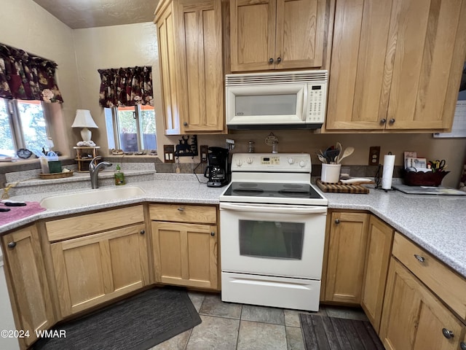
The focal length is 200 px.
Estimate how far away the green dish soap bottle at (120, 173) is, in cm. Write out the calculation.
Endpoints: (118, 164), (120, 185)
True span ≈ 20.6 cm
Span in the image = √((120 − 118)² + (185 − 164)²) = 21 px
Depth = focal length × true span ÷ span in the image = 200 × 20.6 ÷ 21 = 196.2 cm
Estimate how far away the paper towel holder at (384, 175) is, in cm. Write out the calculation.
Endpoints: (390, 152), (384, 191)
True span ≈ 34.5 cm
Span in the image = √((390 − 384)² + (191 − 152)²) = 39 px
Depth = focal length × true span ÷ span in the image = 200 × 34.5 ÷ 39 = 176.9 cm
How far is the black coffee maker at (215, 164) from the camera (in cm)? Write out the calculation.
Endpoints: (217, 146), (217, 187)
True span ≈ 37.0 cm
Span in the image = 187 − 146 = 41 px
Depth = focal length × true span ÷ span in the image = 200 × 37.0 ÷ 41 = 180.5 cm
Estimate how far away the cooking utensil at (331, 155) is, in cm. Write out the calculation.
Endpoints: (324, 155), (339, 155)
True span ≈ 13.2 cm
Span in the image = 339 − 324 = 15 px
Depth = focal length × true span ÷ span in the image = 200 × 13.2 ÷ 15 = 176.0 cm
